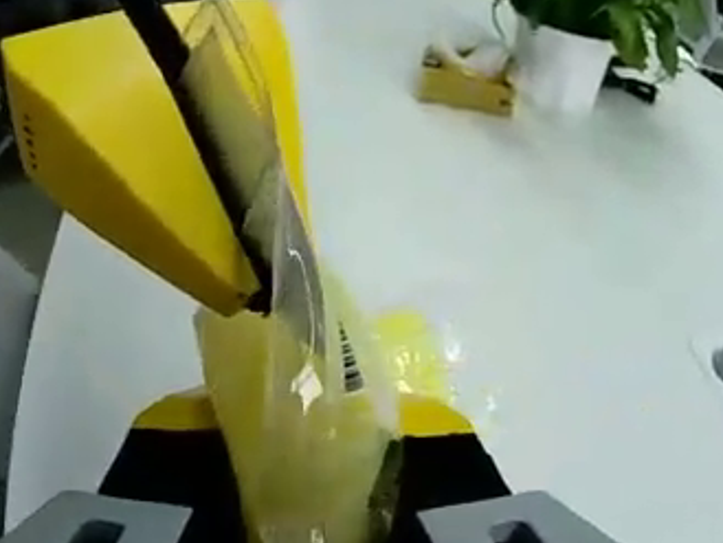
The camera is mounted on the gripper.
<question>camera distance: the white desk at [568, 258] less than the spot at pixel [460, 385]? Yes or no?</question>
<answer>no</answer>
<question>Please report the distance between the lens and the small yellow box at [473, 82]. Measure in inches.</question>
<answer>22.0 in</answer>
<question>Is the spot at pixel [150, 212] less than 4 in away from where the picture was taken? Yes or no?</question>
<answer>yes</answer>
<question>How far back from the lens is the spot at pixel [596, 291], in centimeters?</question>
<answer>39.6 cm</answer>
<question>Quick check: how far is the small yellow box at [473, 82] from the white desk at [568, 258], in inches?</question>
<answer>10.9 in</answer>
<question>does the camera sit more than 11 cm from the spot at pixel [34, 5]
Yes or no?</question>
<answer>no</answer>
